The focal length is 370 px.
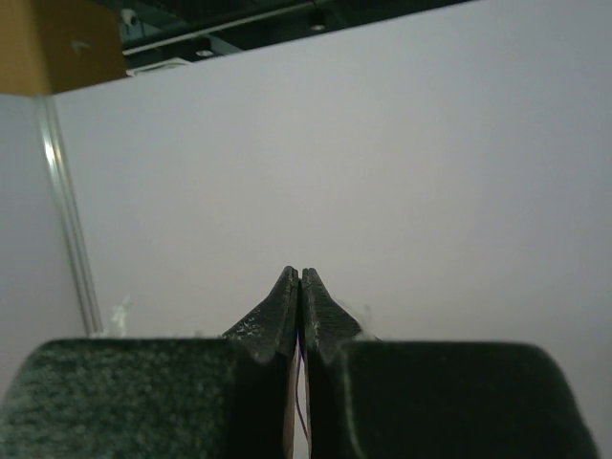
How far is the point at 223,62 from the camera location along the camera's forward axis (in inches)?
28.61

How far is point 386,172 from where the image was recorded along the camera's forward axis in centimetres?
67.9

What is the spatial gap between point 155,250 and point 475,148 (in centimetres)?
71.8

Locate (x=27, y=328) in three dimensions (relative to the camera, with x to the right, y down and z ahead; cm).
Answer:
(-64.7, 23.8, 86.1)

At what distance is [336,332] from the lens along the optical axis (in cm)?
8.5

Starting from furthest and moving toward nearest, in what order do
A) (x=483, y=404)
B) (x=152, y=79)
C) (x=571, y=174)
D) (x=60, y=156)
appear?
(x=60, y=156), (x=152, y=79), (x=571, y=174), (x=483, y=404)

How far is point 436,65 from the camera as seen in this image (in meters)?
0.62

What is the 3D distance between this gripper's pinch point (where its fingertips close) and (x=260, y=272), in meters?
0.67

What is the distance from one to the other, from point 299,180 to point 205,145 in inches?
8.61

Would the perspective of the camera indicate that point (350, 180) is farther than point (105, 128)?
No

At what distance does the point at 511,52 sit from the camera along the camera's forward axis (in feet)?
1.92

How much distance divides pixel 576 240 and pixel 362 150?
1.271 feet

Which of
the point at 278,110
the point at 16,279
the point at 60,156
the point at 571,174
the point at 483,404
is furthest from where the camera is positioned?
the point at 60,156

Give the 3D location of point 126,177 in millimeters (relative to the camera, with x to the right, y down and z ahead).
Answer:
(-411, -116, 861)

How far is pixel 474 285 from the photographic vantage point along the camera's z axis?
0.68 m

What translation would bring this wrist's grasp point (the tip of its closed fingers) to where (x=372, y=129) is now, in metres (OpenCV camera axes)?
(0.131, -0.195, 0.521)

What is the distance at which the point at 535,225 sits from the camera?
2.048 feet

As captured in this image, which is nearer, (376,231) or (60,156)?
(376,231)

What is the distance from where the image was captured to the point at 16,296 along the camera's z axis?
2.755 ft

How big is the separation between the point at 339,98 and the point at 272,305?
63.1cm

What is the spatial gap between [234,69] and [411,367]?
77.4 centimetres

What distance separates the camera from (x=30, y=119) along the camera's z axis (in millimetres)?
879

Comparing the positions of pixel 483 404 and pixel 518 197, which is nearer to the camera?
pixel 483 404

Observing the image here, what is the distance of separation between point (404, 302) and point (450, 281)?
0.313 ft

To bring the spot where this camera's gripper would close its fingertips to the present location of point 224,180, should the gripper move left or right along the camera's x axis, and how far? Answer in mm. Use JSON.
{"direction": "left", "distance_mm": 160}

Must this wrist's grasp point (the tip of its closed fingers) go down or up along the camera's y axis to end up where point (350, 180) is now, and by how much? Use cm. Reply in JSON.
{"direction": "up", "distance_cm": 10.8}

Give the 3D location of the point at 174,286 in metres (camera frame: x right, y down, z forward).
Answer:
(-0.308, 0.142, 0.887)
